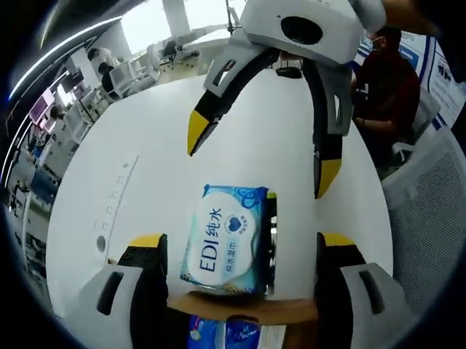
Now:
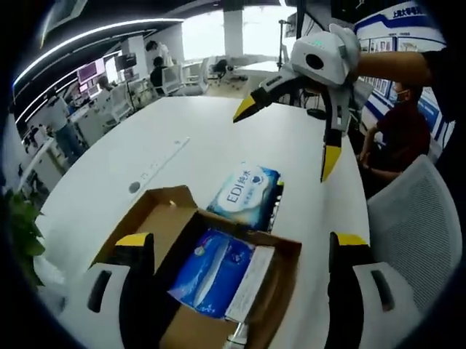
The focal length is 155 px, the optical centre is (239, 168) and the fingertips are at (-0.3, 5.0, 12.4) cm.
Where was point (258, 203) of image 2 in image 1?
[248, 265]
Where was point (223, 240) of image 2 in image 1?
[218, 324]
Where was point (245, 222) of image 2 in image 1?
[237, 288]
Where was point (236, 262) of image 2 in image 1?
[242, 341]
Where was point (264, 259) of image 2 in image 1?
[276, 335]
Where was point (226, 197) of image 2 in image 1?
[198, 263]
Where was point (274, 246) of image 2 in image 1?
[285, 324]
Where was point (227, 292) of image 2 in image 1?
out of view
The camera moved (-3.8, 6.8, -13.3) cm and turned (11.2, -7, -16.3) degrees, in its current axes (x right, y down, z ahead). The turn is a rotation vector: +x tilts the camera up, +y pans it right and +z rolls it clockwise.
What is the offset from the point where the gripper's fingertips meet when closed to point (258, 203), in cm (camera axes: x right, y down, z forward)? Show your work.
Match in image 1: (248, 265)
Lens distortion: too large to triangulate
Depth ~ 24.6 cm
Right of the camera ~ 3.0 cm
Down from the camera ~ 5.8 cm
Offset = (right, down, depth) - fingertips = (3.0, 5.8, 24.6) - (-0.3, 5.0, 12.4) = (3.3, 0.8, 12.2) cm
Would closing now pinch that exact spot? no
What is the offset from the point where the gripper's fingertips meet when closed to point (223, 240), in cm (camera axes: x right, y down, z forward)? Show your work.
Match in image 1: (218, 324)
Lens distortion: too large to triangulate
Depth ~ 20.4 cm
Right of the camera ~ -2.3 cm
Down from the camera ~ 10.3 cm
Offset = (right, down, depth) - fingertips = (-2.3, 10.3, 20.4) - (-0.3, 5.0, 12.4) = (-2.0, 5.3, 8.0) cm
Would closing now pinch that exact spot? no
